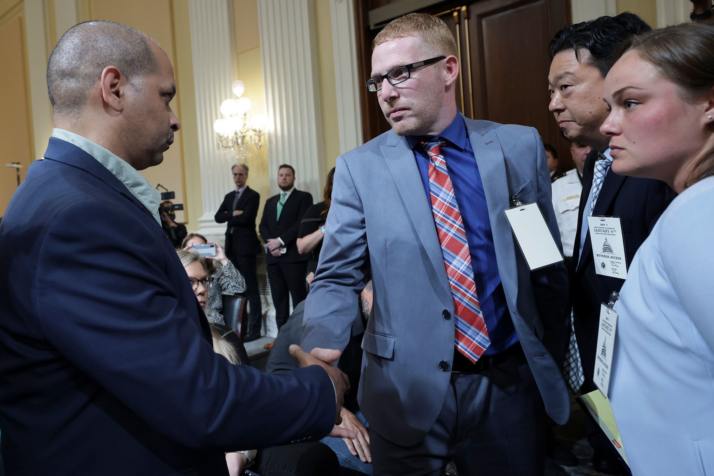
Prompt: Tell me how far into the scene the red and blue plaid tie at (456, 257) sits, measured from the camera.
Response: About 134.9 centimeters

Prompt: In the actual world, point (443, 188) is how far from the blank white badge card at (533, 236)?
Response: About 20.4 centimeters

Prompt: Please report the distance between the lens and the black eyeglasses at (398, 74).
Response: About 140.2 centimeters

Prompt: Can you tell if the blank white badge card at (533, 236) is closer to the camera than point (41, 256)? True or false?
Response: False

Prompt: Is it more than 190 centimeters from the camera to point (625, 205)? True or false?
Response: False

